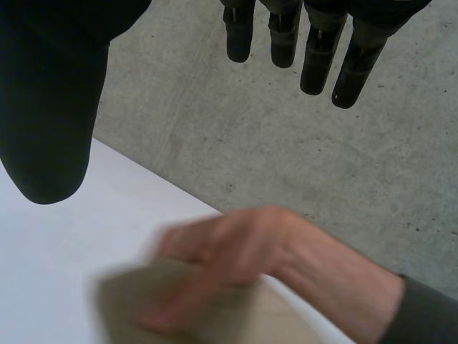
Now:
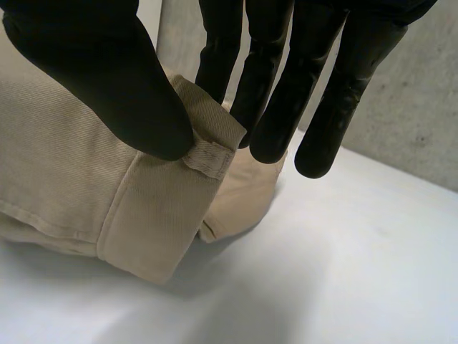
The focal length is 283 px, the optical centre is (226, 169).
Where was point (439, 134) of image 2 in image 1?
[241, 183]
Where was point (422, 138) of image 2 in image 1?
[230, 185]
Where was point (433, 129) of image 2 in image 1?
[237, 178]
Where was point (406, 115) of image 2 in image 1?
[220, 164]
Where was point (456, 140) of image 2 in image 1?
[251, 189]
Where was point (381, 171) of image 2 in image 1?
[195, 210]
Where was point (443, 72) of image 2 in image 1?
[244, 136]
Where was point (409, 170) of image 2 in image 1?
[221, 208]
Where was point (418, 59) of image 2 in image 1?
[229, 123]
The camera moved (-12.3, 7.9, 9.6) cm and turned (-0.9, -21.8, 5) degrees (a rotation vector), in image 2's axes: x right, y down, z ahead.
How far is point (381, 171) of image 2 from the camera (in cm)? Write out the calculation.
In image 1: (195, 210)
Lens distortion: small
With the camera's turn undone = (195, 210) rotated by (0.9, 21.8, -5) degrees = (308, 205)
Disparity in x = 308 - 381 = -73 px
Pixels from centre = 308 - 226 = 82 px
Depth = (focal length · move right - pixels from centre · move ahead) / disparity = (283 · (-12.3) - 82 · 9.6) / (-73) = (-3480.9 - 787.2) / (-73) = -4268.1 / (-73) = 58.5 cm
